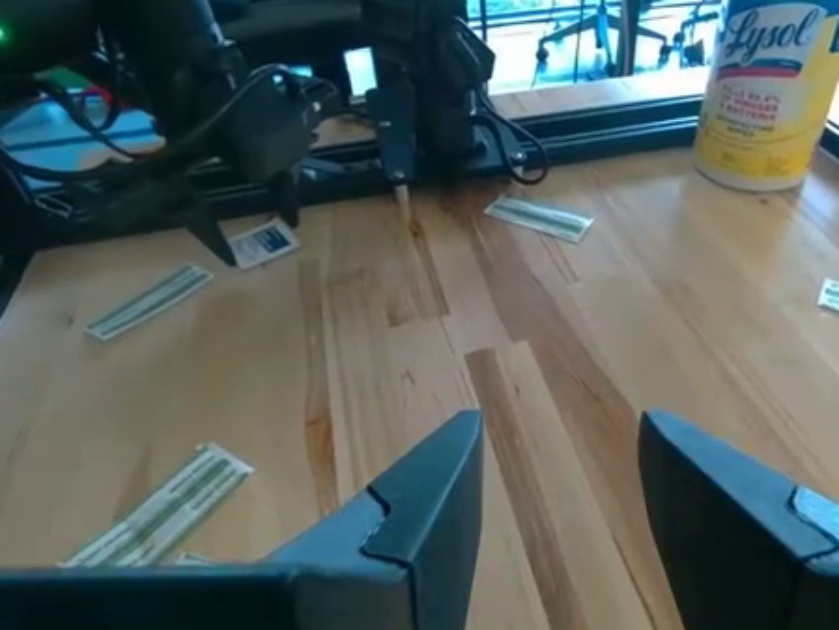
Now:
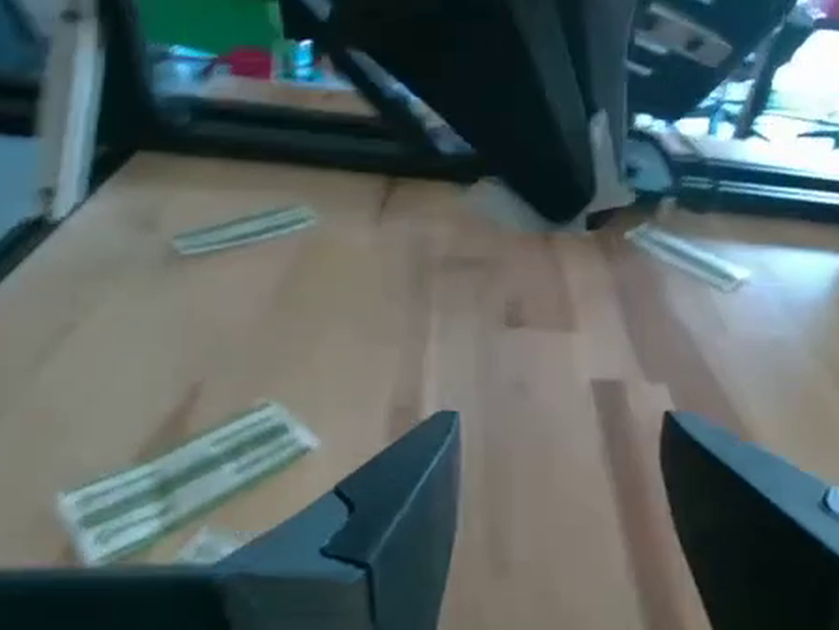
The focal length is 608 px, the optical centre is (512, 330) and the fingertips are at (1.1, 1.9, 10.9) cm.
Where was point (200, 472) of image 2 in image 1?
[167, 514]
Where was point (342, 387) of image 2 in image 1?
[263, 417]
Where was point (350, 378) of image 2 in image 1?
[268, 408]
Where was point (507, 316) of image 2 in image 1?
[389, 316]
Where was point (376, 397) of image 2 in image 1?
[291, 417]
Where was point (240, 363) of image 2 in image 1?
[176, 420]
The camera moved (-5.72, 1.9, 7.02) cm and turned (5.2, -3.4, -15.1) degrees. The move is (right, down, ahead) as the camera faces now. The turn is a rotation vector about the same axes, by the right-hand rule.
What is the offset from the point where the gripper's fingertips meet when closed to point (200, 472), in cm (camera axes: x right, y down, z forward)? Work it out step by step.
Same point in image 1: (167, 514)
Lens distortion: small, but the shift is too small to rely on once the turn is undone
Estimated depth: about 24.7 cm
Right of the camera = (x - centre x) * depth / focal length = (200 - 512) * 24.7 / 608 = -12.7 cm
Down from the camera = (y - centre y) * depth / focal length = (472 - 330) * 24.7 / 608 = 5.8 cm
From the fingertips = (right, down, depth) - fingertips = (-12.7, 5.8, 24.7) - (1.1, 1.9, 10.9) = (-13.8, 3.9, 13.8) cm
Is that point where the fingertips would close? no
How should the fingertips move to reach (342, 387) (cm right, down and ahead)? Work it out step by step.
Same point in image 1: (263, 417)
Lens distortion: small
With the camera's turn undone = (263, 417) rotated by (-5.2, 3.4, 15.1) degrees = (280, 408)
Disparity in x = 280 - 342 = -62 px
Pixels from centre = 280 - 512 = -232 px
Depth = (focal length * move right - pixels from centre * move ahead) / disparity = (608 * (-5.72) - (-232) * 7.02) / (-62) = (-3477.76 - (-1628.64)) / (-62) = -1849.12 / (-62) = 29.8 cm
Right of the camera = (x - centre x) * depth / focal length = (342 - 512) * 29.8 / 608 = -8.3 cm
Down from the camera = (y - centre y) * depth / focal length = (387 - 330) * 29.8 / 608 = 2.8 cm
From the fingertips = (right, down, depth) - fingertips = (-8.3, 2.8, 29.8) - (1.1, 1.9, 10.9) = (-9.4, 0.9, 18.9) cm
Is that point where the fingertips would close? no
